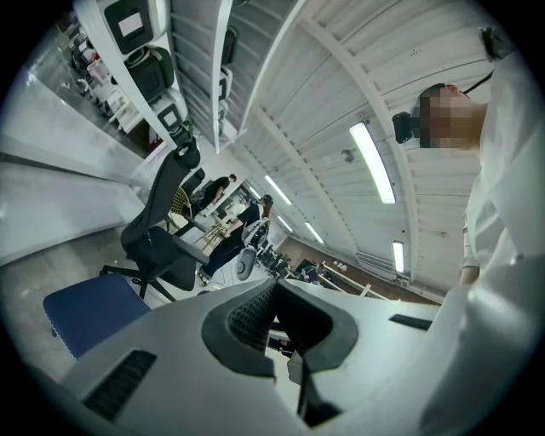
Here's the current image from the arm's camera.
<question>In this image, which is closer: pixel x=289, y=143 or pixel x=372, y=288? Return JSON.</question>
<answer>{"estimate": "pixel x=289, y=143"}</answer>
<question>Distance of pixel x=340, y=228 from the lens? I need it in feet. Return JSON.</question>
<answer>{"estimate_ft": 11.7}</answer>
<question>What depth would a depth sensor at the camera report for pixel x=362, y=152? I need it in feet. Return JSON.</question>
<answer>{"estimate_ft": 4.4}</answer>
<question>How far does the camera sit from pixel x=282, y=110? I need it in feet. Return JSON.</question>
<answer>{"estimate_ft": 6.9}</answer>
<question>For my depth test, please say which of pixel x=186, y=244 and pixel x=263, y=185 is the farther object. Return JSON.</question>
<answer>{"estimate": "pixel x=263, y=185"}</answer>
